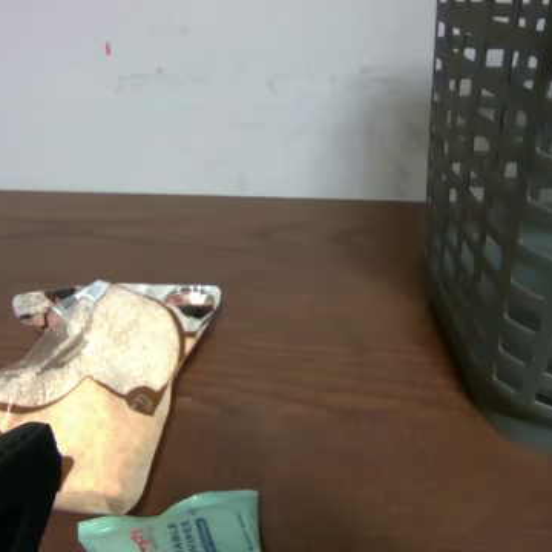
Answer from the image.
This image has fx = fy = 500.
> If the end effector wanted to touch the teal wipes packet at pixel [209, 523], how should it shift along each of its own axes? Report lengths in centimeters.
3.8 centimeters to the left, then 12.8 centimeters down, then 8.3 centimeters forward
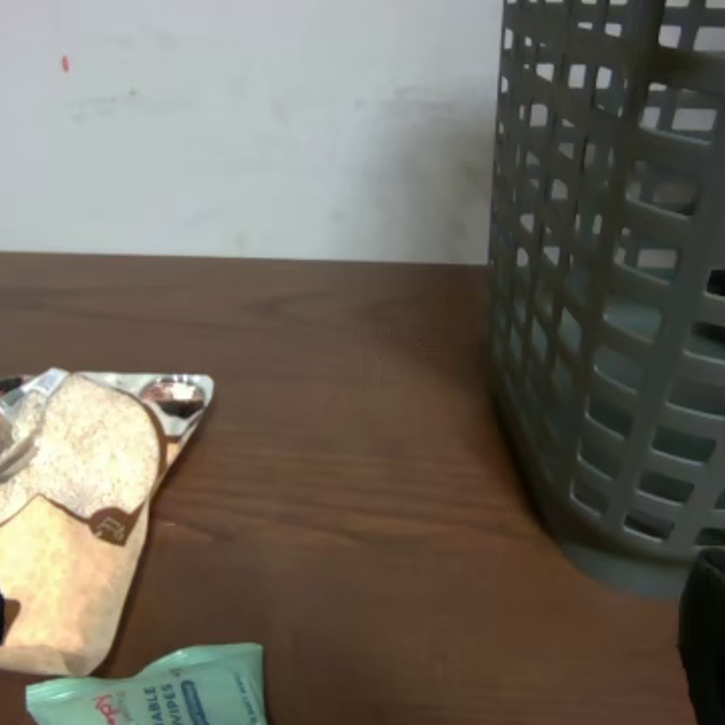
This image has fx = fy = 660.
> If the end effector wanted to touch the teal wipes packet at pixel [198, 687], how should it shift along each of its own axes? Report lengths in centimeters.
3.8 centimeters to the left, then 12.8 centimeters down, then 8.3 centimeters forward
